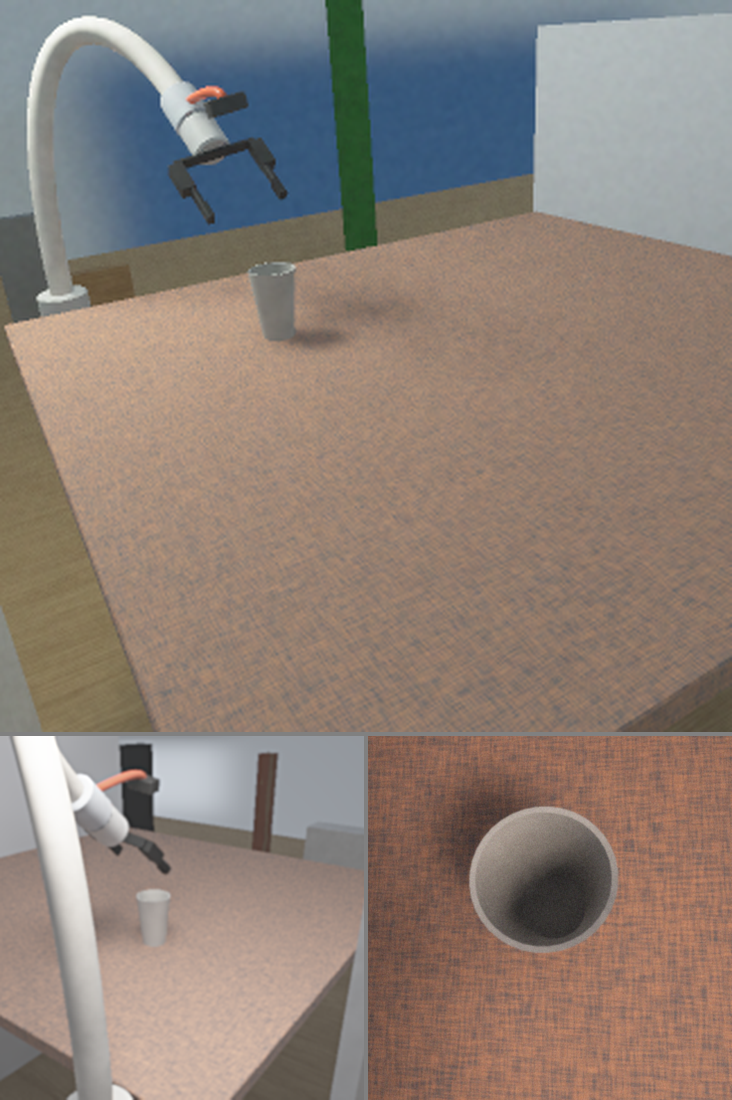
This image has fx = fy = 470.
The camera is separated from the cup at (543, 879) by 332 mm.
Measured point to point, the spot at (600, 982) and the cup at (543, 879) are 80 mm apart.
Along the camera's viewing axis, the spot at (705, 768) is 338 mm out.
The photo places the spot at (482, 851) at a depth of 231 mm.
The camera is separated from the spot at (372, 918) by 341 mm.
The spot at (441, 820) lies at roughly 346 mm from the camera.
